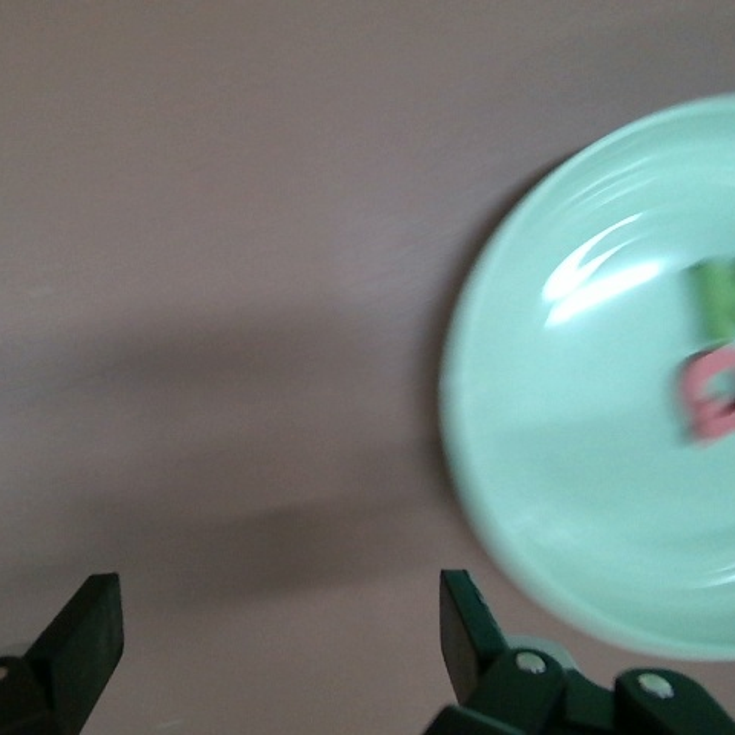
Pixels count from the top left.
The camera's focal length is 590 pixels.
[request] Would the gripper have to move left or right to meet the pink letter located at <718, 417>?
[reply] To reach the pink letter located at <718, 417>, the hand has to go right.
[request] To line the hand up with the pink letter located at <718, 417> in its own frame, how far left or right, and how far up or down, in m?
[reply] The sideways and vertical offset from the gripper's axis to the pink letter located at <718, 417> is 0.164 m right and 0.034 m up.
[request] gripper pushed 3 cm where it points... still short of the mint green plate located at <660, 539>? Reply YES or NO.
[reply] YES
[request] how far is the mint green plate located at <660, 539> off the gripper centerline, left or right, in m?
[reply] Centering the tool tip on the mint green plate located at <660, 539> calls for a sideways translation of 0.144 m right.
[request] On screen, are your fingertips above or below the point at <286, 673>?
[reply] In the image, the fingertips are above the point at <286, 673>.
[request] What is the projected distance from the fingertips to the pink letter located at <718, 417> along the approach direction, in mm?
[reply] In the gripper's forward direction, the gap from the tips to the pink letter located at <718, 417> measures 64 mm.
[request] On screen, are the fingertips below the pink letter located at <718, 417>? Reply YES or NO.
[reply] YES.
